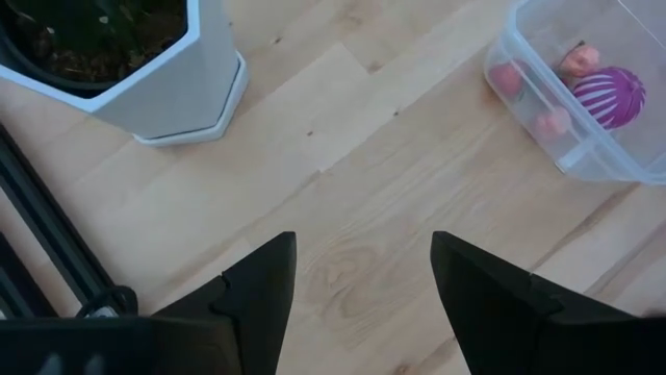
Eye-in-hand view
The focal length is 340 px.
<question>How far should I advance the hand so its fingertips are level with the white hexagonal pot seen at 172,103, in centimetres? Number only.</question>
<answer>14.4</answer>
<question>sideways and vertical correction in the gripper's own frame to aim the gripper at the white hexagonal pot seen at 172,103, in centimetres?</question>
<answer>left 12.5, up 3.3</answer>
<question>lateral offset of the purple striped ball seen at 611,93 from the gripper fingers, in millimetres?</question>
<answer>right 224</answer>
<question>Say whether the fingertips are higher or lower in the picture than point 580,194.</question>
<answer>lower</answer>
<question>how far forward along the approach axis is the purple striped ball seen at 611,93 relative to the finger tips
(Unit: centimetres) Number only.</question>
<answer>20.0</answer>
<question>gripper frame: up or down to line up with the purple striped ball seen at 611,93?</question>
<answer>up</answer>
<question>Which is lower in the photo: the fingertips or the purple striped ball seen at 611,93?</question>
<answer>the fingertips</answer>
